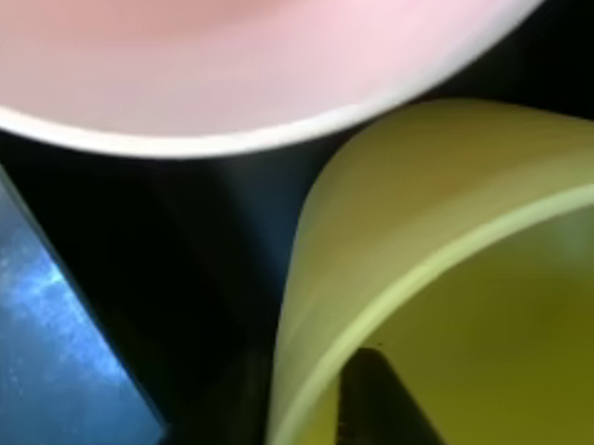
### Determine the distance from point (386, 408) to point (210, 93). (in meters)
0.036 meters.

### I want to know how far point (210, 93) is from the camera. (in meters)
0.072 meters.

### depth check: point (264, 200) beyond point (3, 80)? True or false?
True.

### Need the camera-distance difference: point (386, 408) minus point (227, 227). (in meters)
-0.072 meters.

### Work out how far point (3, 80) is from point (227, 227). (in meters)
0.090 meters.

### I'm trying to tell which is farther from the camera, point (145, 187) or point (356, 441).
Point (145, 187).

